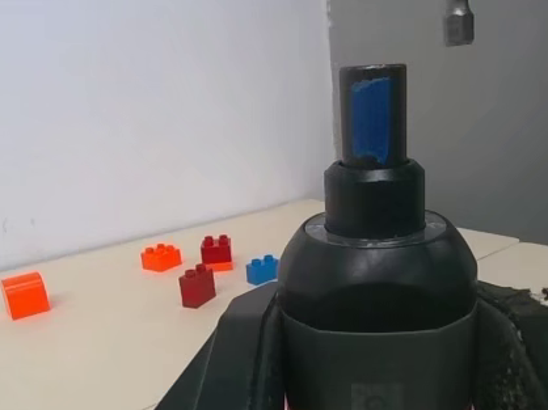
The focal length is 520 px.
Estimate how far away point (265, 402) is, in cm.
6.8
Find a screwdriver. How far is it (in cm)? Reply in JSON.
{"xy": [372, 368], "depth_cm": 7.8}
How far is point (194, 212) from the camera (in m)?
0.749
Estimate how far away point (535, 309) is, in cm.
7.9
